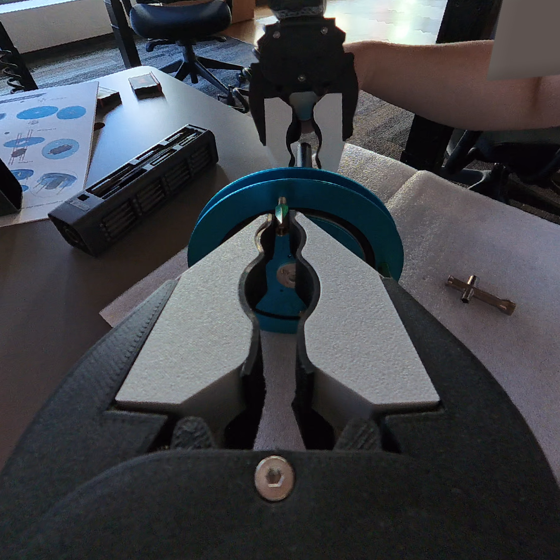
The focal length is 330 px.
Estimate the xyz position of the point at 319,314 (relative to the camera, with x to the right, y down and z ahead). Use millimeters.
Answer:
(10, 8, 85)

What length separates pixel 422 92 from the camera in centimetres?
34.2

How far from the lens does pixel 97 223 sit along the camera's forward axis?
0.269m

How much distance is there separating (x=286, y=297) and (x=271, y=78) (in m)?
0.195

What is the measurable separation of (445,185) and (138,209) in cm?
29.9

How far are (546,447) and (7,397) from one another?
31.5 cm

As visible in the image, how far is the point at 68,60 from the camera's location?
2.384 meters

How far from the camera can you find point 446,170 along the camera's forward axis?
0.908 m

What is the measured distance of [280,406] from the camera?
20.8 cm

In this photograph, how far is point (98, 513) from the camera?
2.00 inches

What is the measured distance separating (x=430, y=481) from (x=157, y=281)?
0.247 metres

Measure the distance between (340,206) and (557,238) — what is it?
0.244 meters

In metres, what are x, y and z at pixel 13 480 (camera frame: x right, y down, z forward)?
(-0.043, 0.031, 0.058)

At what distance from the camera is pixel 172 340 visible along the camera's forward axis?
0.080 meters

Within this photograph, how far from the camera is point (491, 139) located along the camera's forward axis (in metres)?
0.863

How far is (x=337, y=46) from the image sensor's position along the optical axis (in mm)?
258

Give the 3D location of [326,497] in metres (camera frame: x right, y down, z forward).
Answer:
(0.007, 0.031, 0.052)
